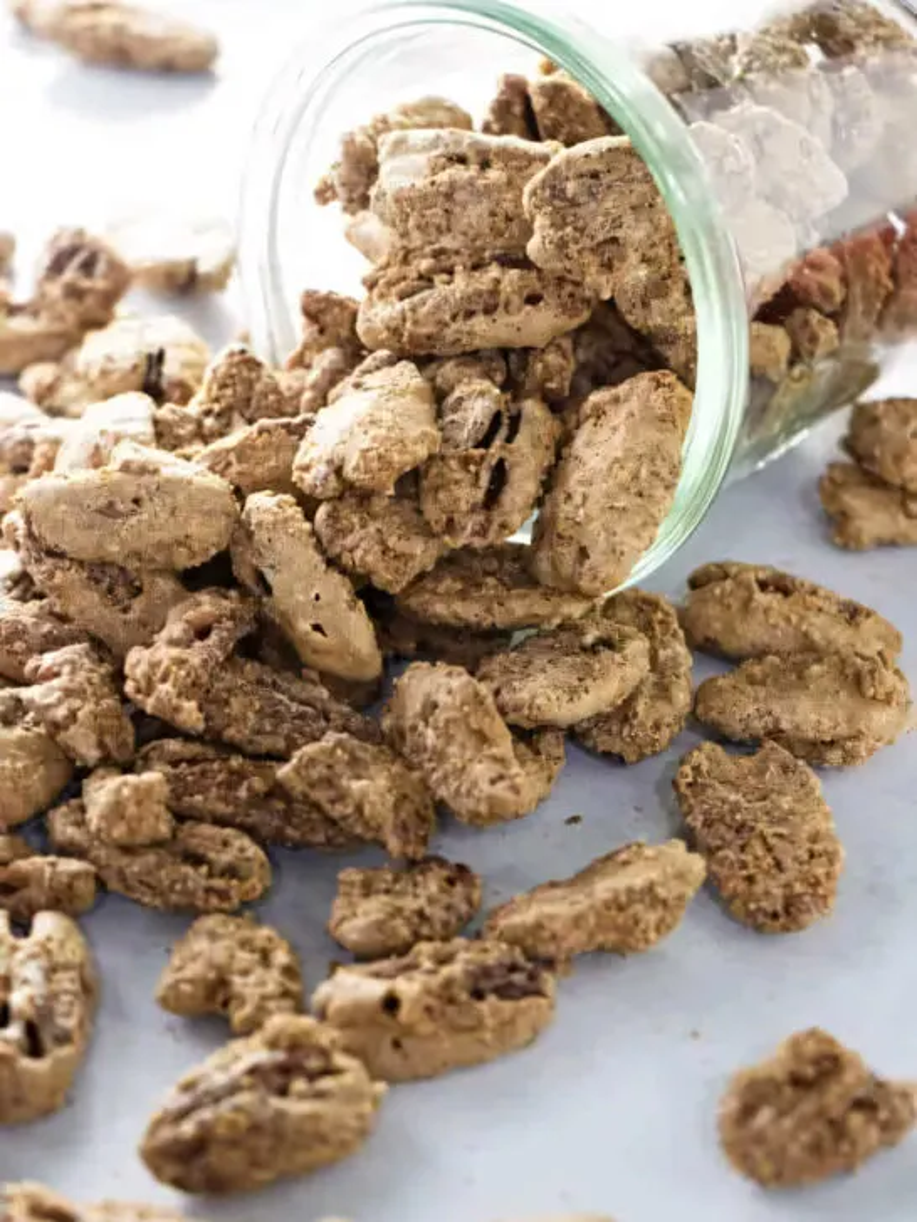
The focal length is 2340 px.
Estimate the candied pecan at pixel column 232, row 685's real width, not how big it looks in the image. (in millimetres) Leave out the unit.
20
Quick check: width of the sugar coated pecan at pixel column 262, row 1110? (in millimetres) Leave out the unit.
18
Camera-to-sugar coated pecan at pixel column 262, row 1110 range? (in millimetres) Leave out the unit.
295
